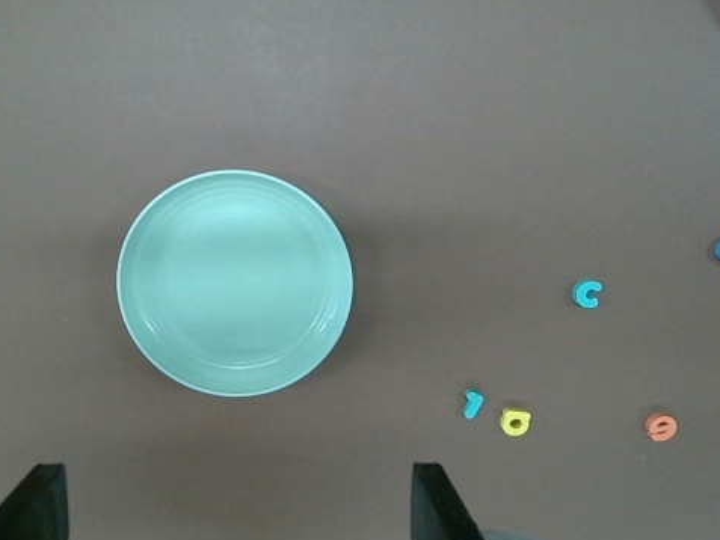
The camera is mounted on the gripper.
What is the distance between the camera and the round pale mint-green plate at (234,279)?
51.2 cm or so.

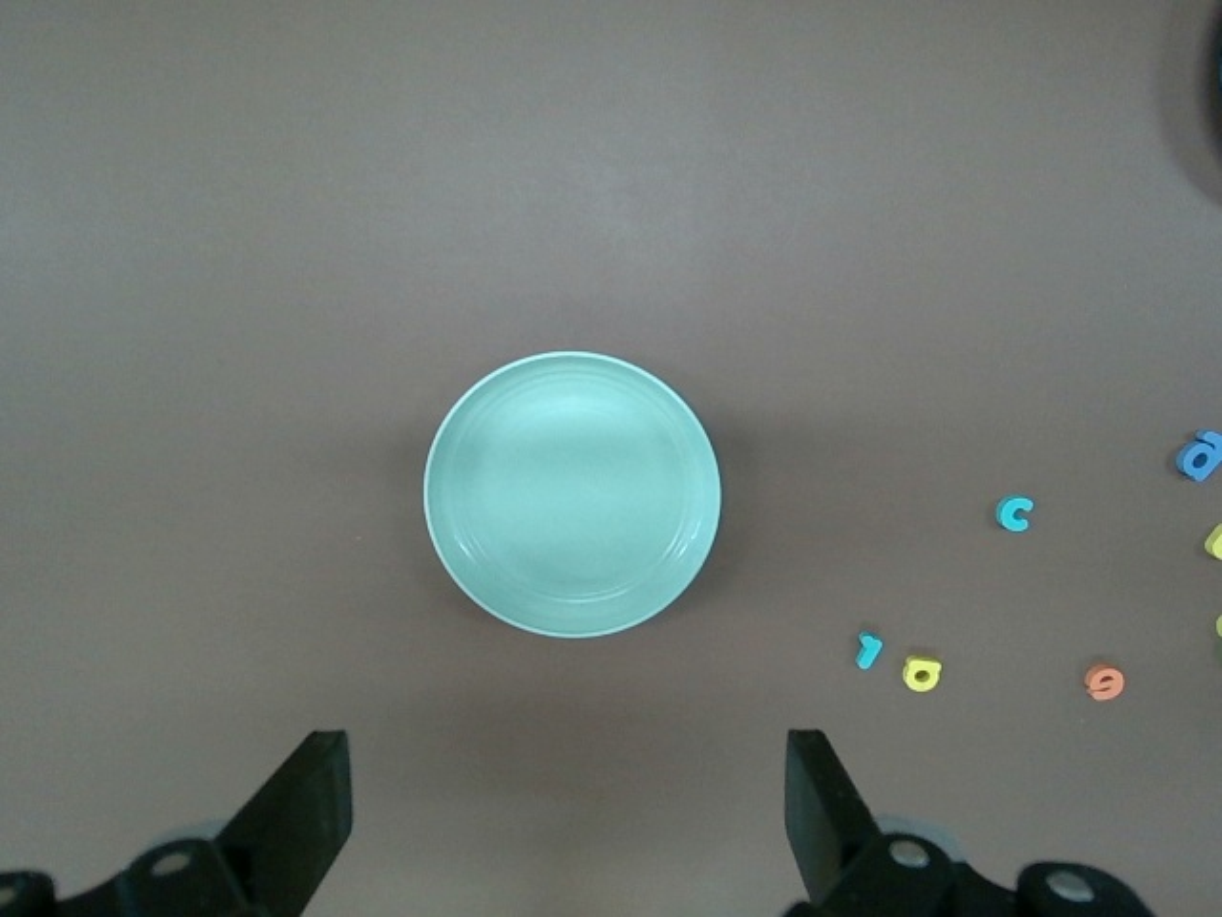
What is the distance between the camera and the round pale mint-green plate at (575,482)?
51.3 cm or so.

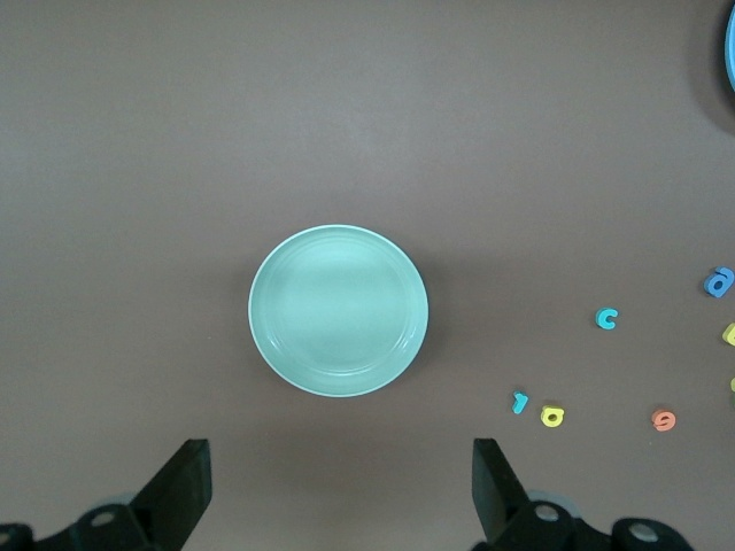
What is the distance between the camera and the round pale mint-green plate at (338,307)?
51.1 cm or so.

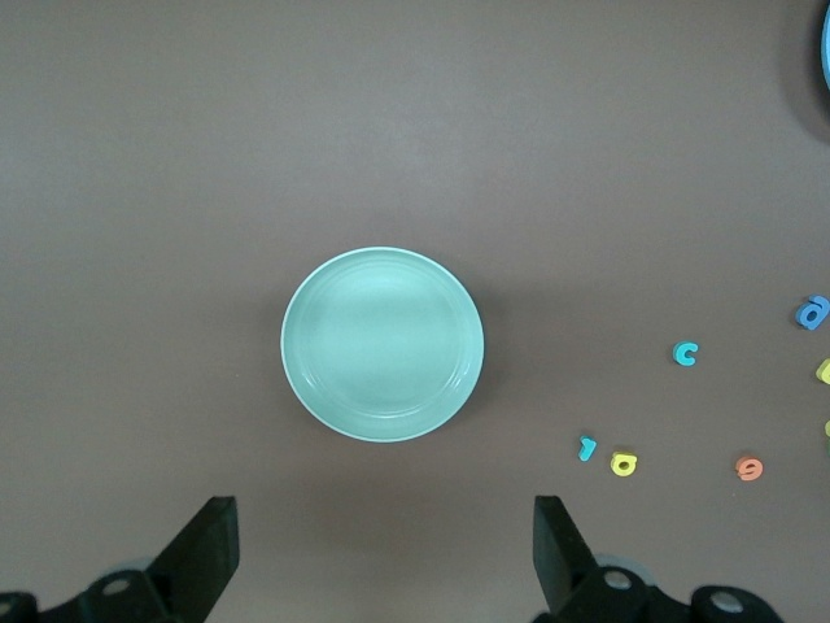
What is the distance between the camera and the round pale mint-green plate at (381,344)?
51.2 cm or so.

